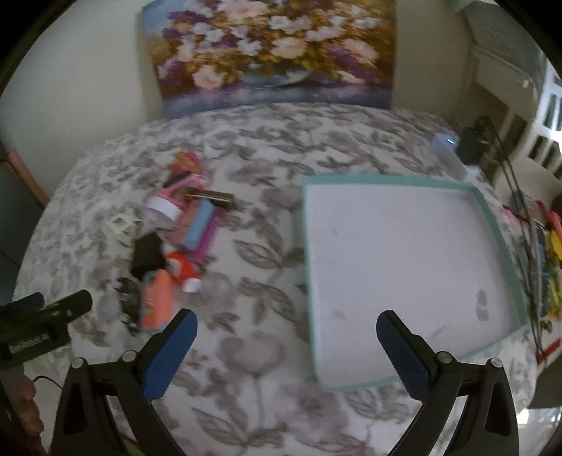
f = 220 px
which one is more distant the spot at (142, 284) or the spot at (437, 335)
spot at (142, 284)
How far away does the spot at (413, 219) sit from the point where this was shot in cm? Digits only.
25.1
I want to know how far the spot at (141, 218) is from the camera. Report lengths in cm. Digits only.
29.5
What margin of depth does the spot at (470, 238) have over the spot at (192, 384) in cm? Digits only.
5.2
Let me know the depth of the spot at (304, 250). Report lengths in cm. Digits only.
24.3
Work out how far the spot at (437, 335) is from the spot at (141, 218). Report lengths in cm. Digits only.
44.3
